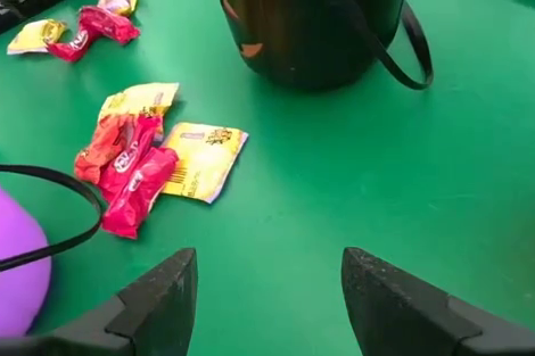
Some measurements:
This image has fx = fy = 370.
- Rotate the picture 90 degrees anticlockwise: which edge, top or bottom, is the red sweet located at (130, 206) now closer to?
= bottom
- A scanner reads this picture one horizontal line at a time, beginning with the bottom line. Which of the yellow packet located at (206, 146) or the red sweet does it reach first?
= the red sweet
